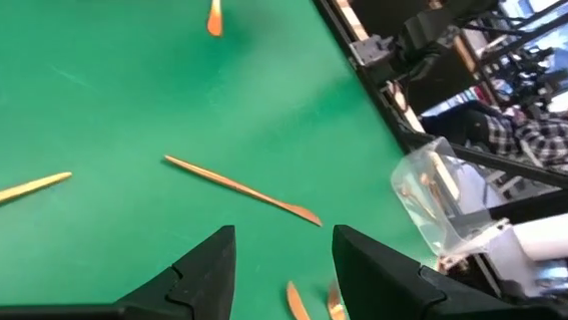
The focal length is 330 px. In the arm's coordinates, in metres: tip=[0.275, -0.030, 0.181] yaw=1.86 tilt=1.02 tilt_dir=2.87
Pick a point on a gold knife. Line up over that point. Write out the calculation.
Gold knife: at (243, 189)
Spot straight below the gripper: (105, 296)
Error right in the picture ≈ 0.123 m
Error up in the picture ≈ 0.122 m
Picture right, in the arm's axes = (cos(yaw), sin(yaw)) = (cos(1.86), sin(1.86)) = (-0.285, 0.958)
Picture up, in the arm's axes = (-sin(yaw), cos(yaw)) = (-0.958, -0.285)
Move = error right · picture right + error up · picture up = 0.123 · (-0.285, 0.958) + 0.122 · (-0.958, -0.285) = (-0.152, 0.083) m
Goal = tip + move = (0.275, -0.030) + (-0.152, 0.083) = (0.123, 0.053) m
Distance to move = √((-0.152)² + 0.083²) = 0.173 m
Already lined up (within 0.02 m)? 0.173 ≥ 0.02, so no
